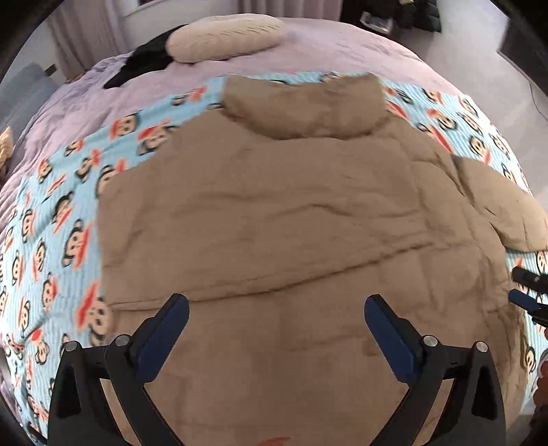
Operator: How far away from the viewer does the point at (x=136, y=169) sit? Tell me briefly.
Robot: 0.207 m, roughly.
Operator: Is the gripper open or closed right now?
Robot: It looks open
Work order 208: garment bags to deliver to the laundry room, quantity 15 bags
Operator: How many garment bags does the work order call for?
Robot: The work order calls for 15 garment bags.
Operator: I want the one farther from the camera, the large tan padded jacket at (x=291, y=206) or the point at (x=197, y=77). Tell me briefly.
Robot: The point at (x=197, y=77) sits farther back.
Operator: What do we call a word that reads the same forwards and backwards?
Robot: A word that reads the same in both directions is called a palindrome.
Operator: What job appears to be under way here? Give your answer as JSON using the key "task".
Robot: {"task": "folding a piece of clothing on a bed"}
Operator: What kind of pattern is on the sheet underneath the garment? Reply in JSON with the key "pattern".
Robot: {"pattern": "repeated cartoon characters"}
